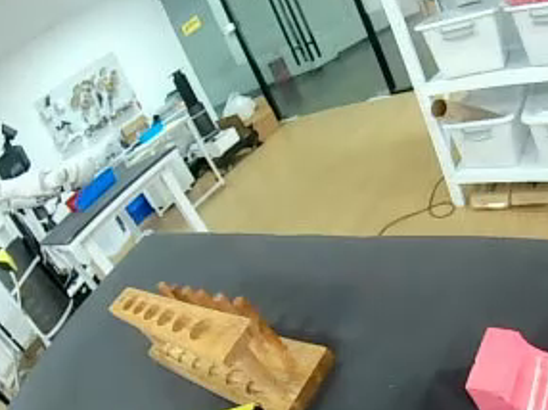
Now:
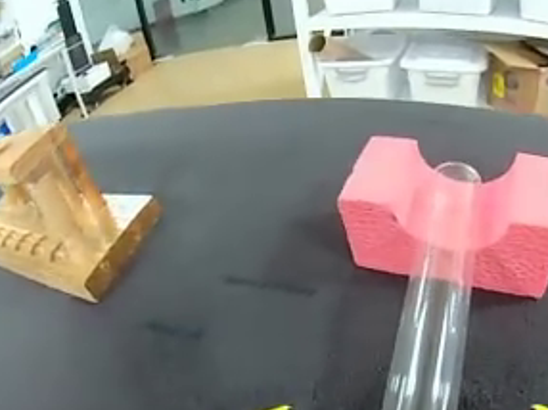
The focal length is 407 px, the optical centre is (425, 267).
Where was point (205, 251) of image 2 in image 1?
[374, 395]
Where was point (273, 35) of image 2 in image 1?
[393, 89]
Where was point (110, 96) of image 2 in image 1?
[242, 159]
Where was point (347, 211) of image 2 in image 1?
[473, 393]
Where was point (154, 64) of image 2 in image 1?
[281, 124]
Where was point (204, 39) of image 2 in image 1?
[326, 97]
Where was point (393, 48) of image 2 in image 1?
[512, 101]
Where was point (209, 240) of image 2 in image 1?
[376, 385]
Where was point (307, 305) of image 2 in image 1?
out of view
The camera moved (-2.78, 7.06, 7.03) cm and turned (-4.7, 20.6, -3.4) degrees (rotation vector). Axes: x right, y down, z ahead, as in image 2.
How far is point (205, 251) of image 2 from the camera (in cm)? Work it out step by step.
Match in image 1: (374, 395)
Lens distortion: too large to triangulate
Depth ≈ 17.9 cm
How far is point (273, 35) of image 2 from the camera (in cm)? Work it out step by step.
Match in image 1: (393, 89)
Lens distortion: too large to triangulate
Depth ≈ 291.4 cm
